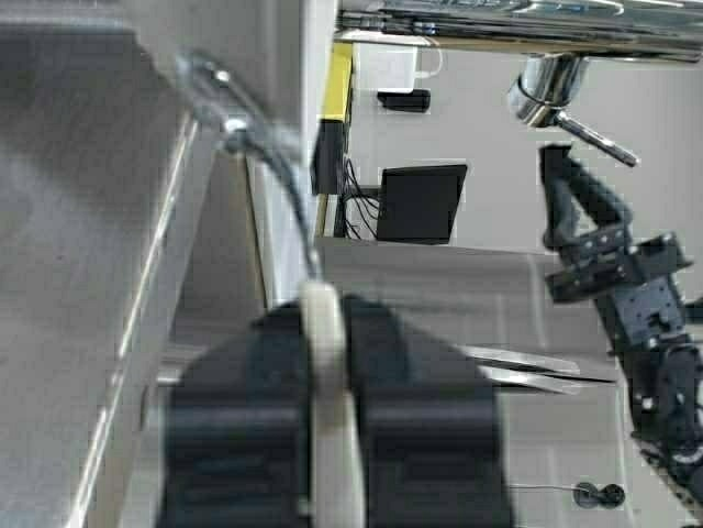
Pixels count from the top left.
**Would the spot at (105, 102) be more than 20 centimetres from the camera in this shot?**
yes

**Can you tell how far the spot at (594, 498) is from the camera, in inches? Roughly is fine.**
79

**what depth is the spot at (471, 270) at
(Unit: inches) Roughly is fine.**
97

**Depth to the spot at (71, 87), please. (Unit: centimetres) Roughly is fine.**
40

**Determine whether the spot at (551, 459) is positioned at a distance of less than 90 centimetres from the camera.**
no

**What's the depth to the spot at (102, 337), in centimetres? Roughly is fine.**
33

